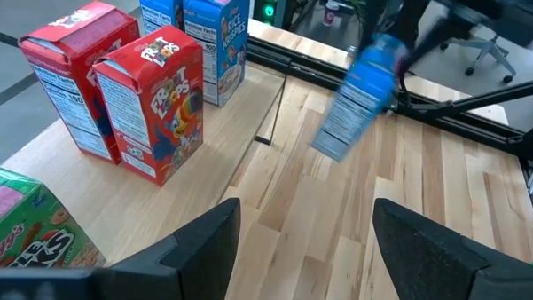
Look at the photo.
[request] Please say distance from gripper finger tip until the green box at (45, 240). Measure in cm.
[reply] 15.3
